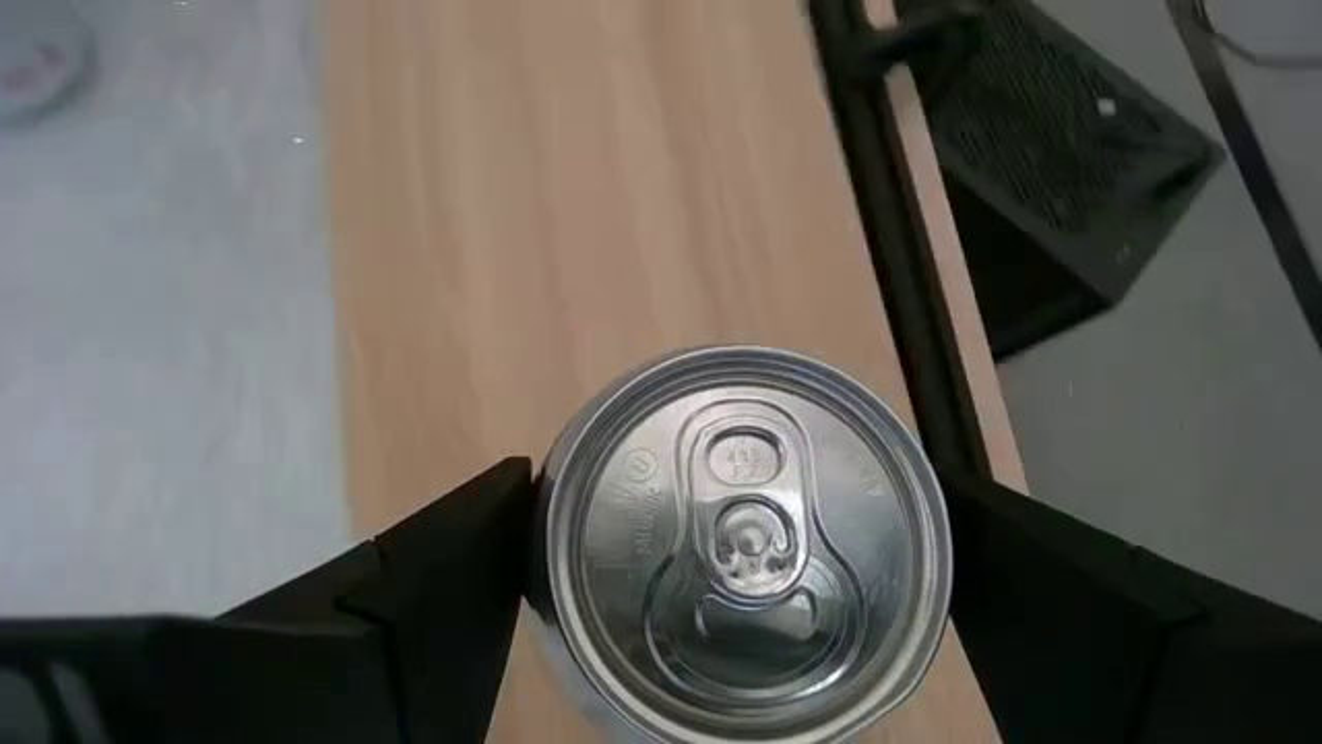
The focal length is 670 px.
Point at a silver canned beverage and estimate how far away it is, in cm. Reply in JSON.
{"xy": [740, 581], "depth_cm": 8.9}
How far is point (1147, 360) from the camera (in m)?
1.247
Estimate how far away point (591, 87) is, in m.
0.267
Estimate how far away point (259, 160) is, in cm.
29.4
